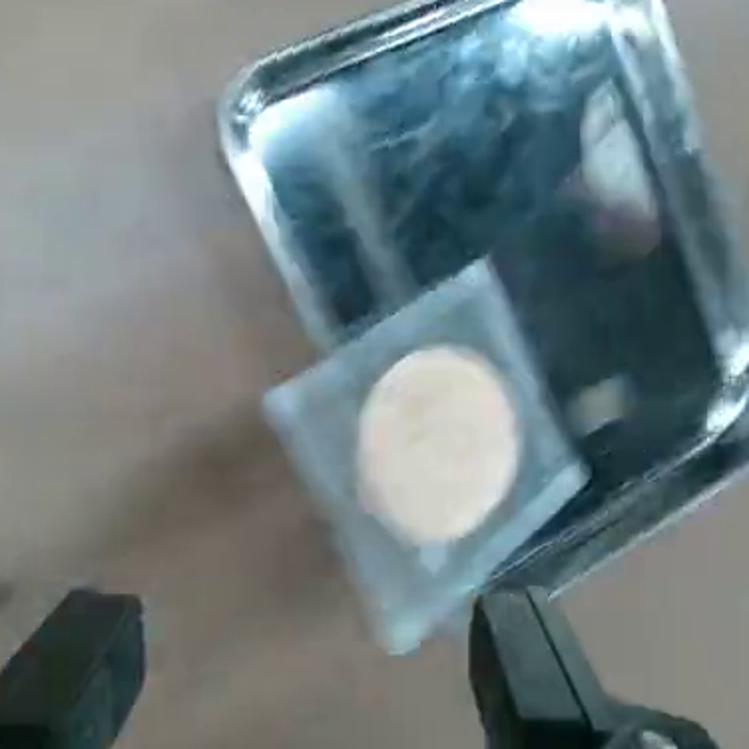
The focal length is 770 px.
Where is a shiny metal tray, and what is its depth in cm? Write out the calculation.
Location: (504, 120)
Opposite edges: (412, 0), (629, 540)
Size in pixels = √((629 − 412)² + (540 − 0)²) = 582 px
True size ≈ 26.4 cm
Distance = focal length × true size ÷ size in pixels = 770 × 26.4 ÷ 582 = 34.9 cm
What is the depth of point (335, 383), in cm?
31.0
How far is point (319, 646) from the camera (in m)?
0.345
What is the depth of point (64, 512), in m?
0.307
